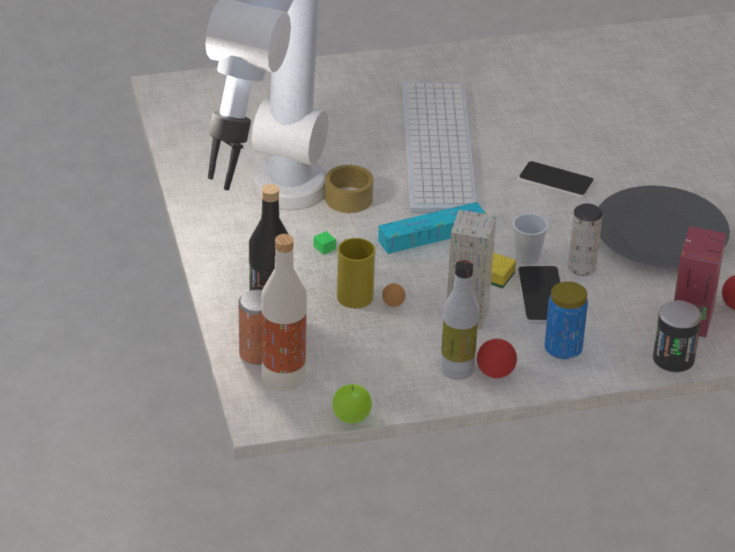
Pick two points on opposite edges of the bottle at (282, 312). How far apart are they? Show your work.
Actual size ≈ 7.4 cm
Endpoints: (262, 312), (306, 312)
Size in the image = 306 - 262 = 44 px
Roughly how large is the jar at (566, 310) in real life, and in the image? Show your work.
Actual size ≈ 14.0 cm
Endpoints: (562, 359), (570, 281)
Size in the image = √((570 - 562)² + (359 - 281)²) = 78 px
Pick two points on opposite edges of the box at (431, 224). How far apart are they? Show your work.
Actual size ≈ 5.5 cm
Endpoints: (429, 213), (435, 241)
Size in the image = √((435 - 429)² + (241 - 213)²) = 29 px
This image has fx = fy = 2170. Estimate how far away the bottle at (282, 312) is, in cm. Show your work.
Distance from the camera = focal length × actual size / size in the image = 2170 × 7.4 / 44 = 365.0 cm
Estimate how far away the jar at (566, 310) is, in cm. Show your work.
Distance from the camera = focal length × actual size / size in the image = 2170 × 14.0 / 78 = 389.5 cm
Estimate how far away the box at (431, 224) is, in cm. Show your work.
Distance from the camera = focal length × actual size / size in the image = 2170 × 5.5 / 29 = 411.6 cm
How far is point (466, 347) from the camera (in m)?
3.75
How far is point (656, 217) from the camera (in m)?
4.17
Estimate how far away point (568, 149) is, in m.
4.35
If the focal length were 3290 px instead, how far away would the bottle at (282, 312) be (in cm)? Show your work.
Distance from the camera = focal length × actual size / size in the image = 3290 × 7.4 / 44 = 553.3 cm
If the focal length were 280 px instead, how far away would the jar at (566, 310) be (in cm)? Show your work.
Distance from the camera = focal length × actual size / size in the image = 280 × 14.0 / 78 = 50.3 cm
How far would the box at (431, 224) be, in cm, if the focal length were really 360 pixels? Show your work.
Distance from the camera = focal length × actual size / size in the image = 360 × 5.5 / 29 = 68.3 cm
